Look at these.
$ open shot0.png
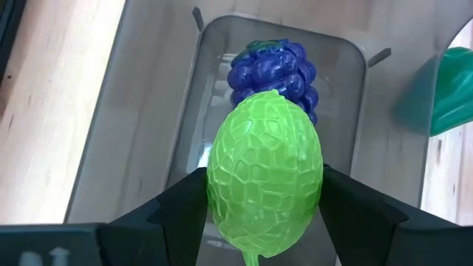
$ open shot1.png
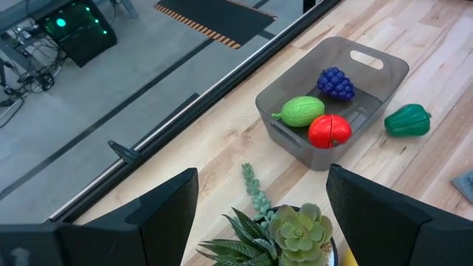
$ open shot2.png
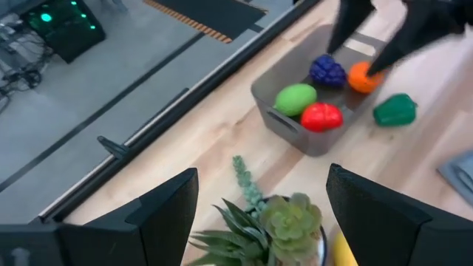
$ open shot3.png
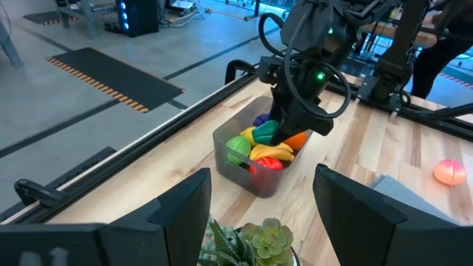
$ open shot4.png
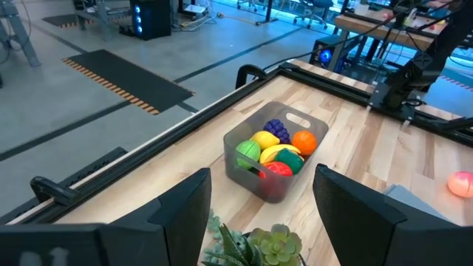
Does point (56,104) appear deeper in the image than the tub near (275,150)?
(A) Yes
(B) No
(A) Yes
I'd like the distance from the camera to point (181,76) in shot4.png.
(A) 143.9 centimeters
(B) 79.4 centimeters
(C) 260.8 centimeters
(C) 260.8 centimeters
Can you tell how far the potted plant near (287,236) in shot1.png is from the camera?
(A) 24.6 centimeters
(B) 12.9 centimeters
(A) 24.6 centimeters
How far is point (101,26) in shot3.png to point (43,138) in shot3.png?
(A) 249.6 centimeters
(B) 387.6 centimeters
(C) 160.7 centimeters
(A) 249.6 centimeters
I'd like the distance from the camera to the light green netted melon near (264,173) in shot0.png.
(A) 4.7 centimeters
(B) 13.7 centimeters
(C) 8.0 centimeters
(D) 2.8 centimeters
(C) 8.0 centimeters
